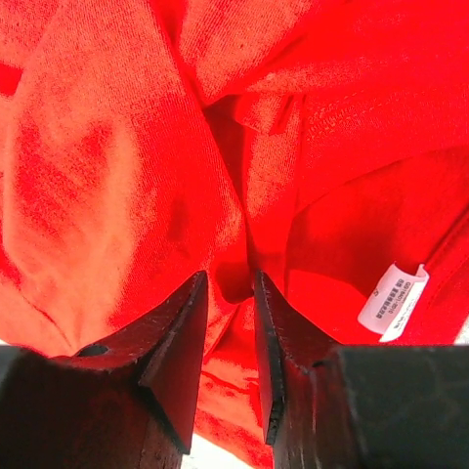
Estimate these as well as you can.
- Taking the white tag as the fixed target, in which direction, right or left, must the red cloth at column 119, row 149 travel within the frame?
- Right
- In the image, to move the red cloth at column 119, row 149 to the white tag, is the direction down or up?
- Down
